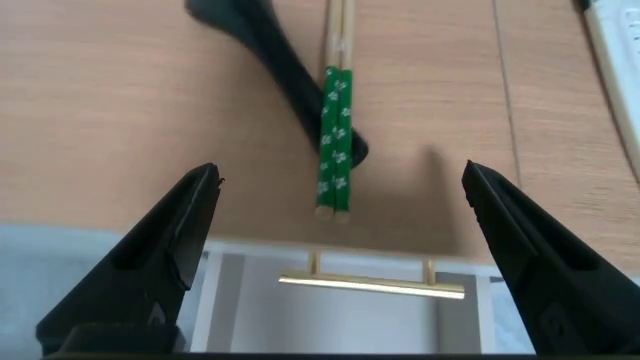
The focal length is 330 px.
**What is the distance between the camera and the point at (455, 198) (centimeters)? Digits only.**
16.6

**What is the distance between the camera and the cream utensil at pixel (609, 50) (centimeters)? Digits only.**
18.7

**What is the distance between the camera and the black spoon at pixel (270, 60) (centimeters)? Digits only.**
17.9

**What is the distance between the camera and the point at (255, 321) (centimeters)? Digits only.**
53.6

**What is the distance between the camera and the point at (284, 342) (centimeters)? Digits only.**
53.3

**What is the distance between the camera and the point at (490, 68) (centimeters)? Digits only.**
19.7

